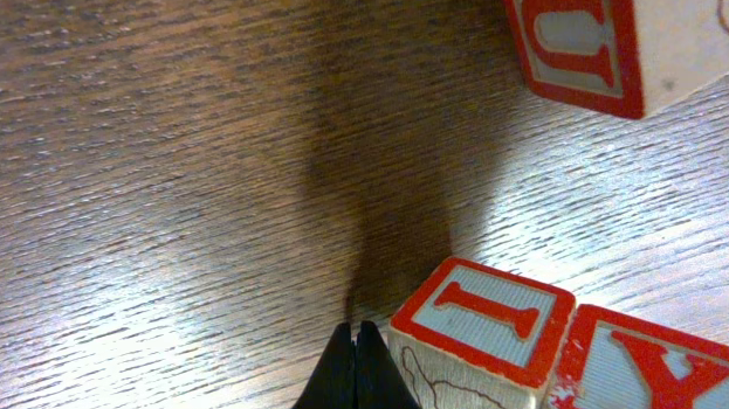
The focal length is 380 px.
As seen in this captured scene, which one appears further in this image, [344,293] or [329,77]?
[344,293]

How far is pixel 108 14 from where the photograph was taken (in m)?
0.062

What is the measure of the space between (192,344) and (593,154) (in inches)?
4.28

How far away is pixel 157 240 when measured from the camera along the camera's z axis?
0.263ft

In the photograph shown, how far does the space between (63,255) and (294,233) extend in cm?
4.8

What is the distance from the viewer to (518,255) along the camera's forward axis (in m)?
0.101

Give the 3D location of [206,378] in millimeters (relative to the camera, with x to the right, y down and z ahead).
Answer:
(-41, 46, 98)

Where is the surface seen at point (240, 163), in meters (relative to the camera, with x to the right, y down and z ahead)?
(-0.025, -0.008, 0.077)

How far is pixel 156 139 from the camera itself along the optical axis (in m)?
0.072

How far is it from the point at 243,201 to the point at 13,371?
0.069m

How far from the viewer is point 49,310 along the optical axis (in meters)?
0.082

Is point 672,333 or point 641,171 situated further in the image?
point 641,171

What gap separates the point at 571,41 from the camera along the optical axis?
0.200ft

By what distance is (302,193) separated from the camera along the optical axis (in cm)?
8.2

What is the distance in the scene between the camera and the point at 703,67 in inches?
2.08

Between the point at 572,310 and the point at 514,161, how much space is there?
0.034 metres

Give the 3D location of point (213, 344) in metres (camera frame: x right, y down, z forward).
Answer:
(-0.038, 0.035, 0.094)

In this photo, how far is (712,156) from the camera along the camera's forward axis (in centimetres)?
9.9

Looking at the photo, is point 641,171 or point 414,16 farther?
point 641,171

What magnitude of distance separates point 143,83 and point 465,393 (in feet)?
0.273
